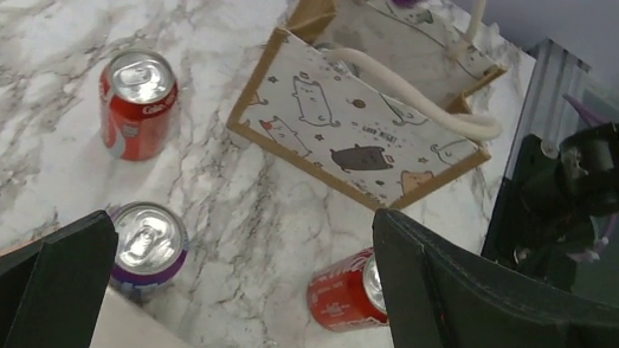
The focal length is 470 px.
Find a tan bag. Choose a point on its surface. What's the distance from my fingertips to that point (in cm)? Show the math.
Where the fingertips would meet: pixel (243, 220), depth: about 14.9 cm
Tan bag: pixel (321, 114), depth: about 45.6 cm
Forward = object depth - fingertip depth = 45.6 - 14.9 = 30.7 cm
Right of the fingertips: about 6.1 cm
Down from the fingertips: about -6.6 cm
Total distance = sqrt(forward^2 + right^2 + down^2) = sqrt(30.7^2 + 6.1^2 + (-6.6)^2) = 32.0 cm
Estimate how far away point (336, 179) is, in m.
0.524
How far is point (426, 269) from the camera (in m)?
0.102
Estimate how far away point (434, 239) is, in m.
0.113
